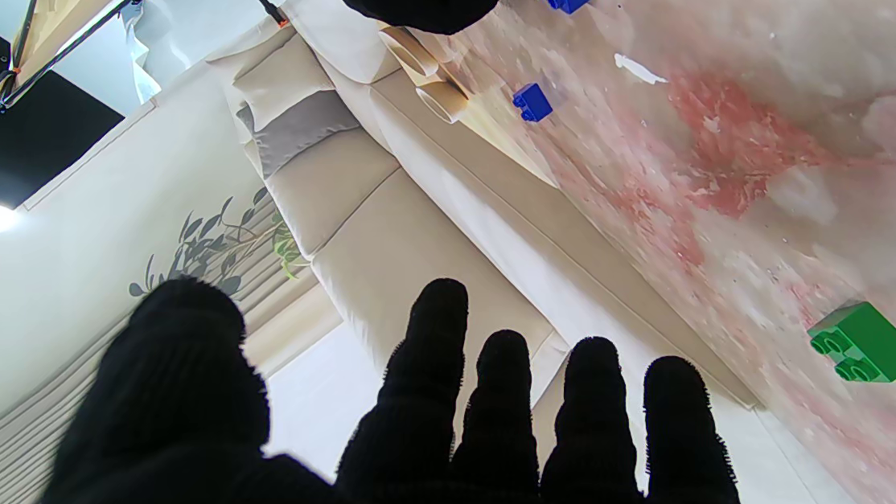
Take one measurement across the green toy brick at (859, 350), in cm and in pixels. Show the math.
Real size ≈ 3.4 cm
Edges: (837, 373), (888, 322)
Apparent size = √((888 − 837)² + (373 − 322)²) = 72 px
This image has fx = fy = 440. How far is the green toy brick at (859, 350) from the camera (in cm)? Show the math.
Depth = focal length × real size ÷ apparent size = 440 × 3.4 ÷ 72 = 20.8 cm
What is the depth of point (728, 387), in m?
0.468
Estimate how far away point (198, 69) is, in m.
0.958
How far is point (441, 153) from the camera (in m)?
0.687
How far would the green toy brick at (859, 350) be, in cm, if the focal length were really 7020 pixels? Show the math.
Depth = focal length × real size ÷ apparent size = 7020 × 3.4 ÷ 72 = 331.5 cm
